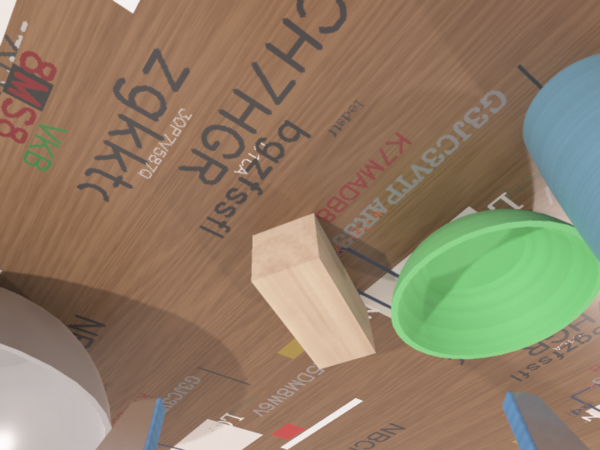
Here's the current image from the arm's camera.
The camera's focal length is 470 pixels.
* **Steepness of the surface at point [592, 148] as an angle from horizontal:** 88°
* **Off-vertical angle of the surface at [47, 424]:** 35°
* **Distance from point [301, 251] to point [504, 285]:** 11.1 cm
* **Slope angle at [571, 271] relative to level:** 63°
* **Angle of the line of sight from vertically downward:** 41°
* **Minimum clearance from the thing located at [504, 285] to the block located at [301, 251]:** 1.5 cm
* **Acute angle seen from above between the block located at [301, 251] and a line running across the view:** 66°
